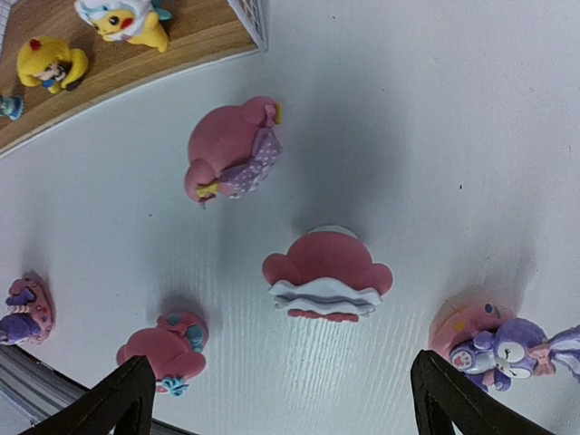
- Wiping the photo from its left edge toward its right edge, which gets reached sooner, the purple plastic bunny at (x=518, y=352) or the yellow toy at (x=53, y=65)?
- The yellow toy.
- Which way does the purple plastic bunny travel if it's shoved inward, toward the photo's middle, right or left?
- Left.
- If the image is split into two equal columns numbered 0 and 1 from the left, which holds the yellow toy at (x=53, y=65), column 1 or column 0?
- Column 0.
